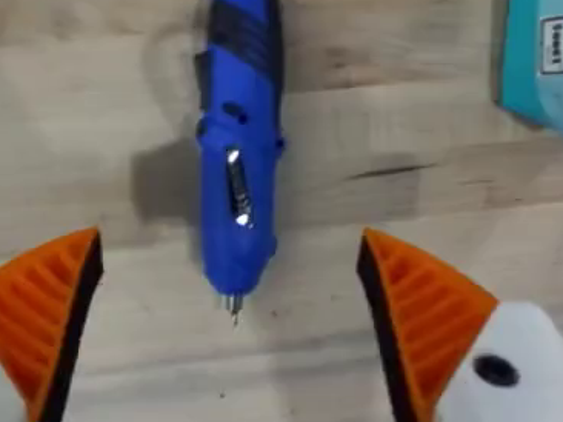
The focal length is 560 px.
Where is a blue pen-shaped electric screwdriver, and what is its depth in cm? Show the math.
Position in the image: (240, 60)
Endpoints: (197, 137), (282, 137)
Size in pixels = 282 − 197 = 85 px
Physical size ≈ 5.2 cm
Distance from the camera = focal length × physical size ÷ size in pixels = 560 × 5.2 ÷ 85 = 34.3 cm
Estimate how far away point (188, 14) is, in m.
0.363
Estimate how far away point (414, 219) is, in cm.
39.8
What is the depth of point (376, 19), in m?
0.371
